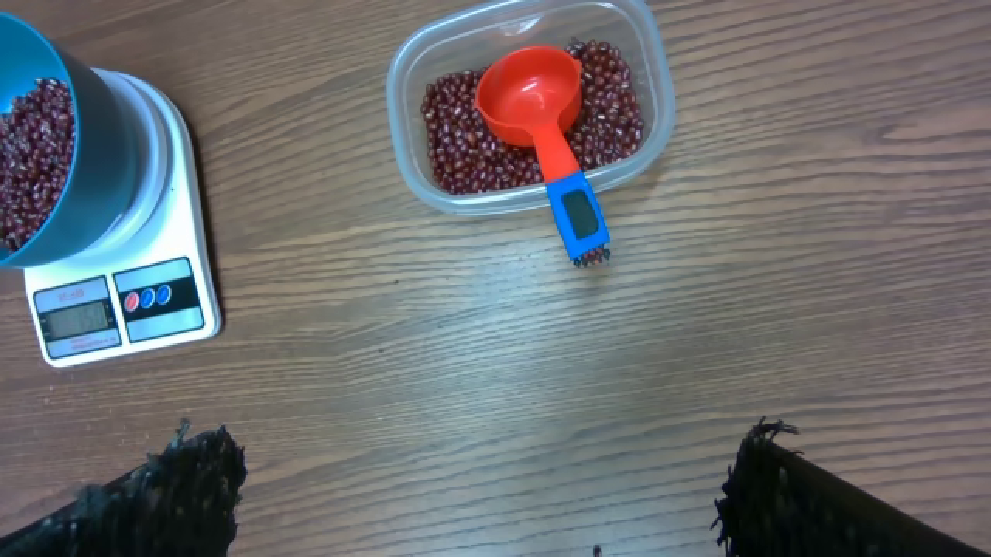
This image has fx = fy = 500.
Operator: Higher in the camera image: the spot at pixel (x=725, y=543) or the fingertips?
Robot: the fingertips
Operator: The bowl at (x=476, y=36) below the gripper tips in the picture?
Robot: no
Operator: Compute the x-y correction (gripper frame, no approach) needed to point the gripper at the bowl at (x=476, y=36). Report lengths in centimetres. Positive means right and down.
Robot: [-1.1, -7.8]
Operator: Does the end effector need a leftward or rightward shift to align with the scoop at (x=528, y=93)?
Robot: right
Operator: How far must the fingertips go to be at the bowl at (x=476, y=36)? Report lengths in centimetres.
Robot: 27.4
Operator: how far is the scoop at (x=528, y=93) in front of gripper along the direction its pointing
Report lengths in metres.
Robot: 0.280
